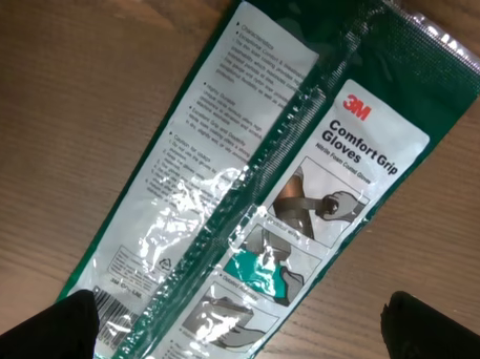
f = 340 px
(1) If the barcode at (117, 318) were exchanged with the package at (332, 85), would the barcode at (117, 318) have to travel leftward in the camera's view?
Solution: no
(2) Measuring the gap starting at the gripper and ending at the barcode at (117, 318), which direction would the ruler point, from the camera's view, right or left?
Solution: left
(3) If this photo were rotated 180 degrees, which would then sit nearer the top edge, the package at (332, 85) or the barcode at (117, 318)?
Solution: the barcode
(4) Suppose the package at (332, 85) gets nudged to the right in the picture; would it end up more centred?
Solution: no
